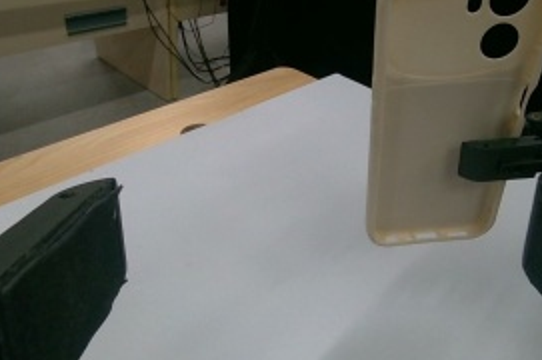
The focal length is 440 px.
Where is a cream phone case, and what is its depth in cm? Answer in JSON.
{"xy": [467, 13], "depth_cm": 20.0}
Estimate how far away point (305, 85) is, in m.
0.673
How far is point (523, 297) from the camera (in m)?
0.350
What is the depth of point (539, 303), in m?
0.347
